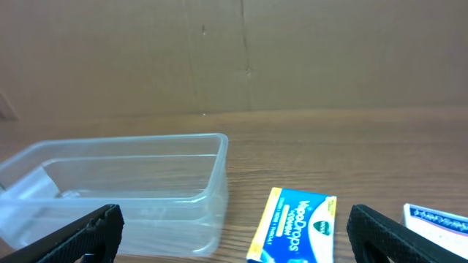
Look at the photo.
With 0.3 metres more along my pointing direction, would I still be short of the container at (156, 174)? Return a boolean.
False
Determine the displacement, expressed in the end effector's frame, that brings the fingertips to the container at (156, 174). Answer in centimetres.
12.4 centimetres to the left, 15.5 centimetres down, 24.9 centimetres forward.
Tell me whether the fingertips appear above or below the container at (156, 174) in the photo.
Below.
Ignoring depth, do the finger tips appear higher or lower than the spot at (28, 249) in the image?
Higher.
